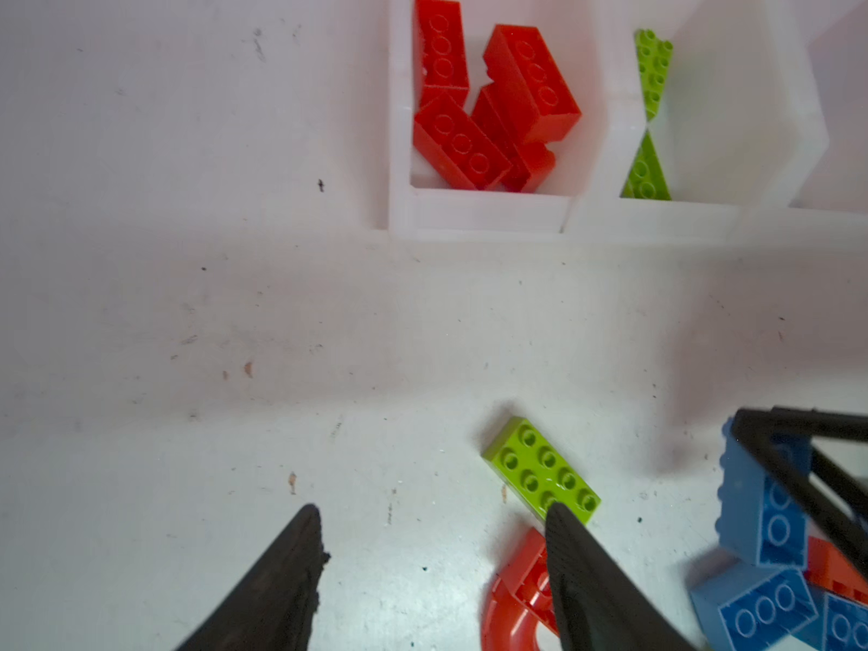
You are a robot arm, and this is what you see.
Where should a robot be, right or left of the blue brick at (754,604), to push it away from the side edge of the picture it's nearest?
right

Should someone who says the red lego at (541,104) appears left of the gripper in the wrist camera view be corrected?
yes

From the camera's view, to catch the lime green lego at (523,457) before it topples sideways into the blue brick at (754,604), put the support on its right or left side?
right

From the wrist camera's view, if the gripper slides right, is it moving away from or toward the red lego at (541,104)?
toward

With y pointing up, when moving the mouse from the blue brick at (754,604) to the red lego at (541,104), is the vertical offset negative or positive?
positive

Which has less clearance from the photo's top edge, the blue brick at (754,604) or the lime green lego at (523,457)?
the lime green lego

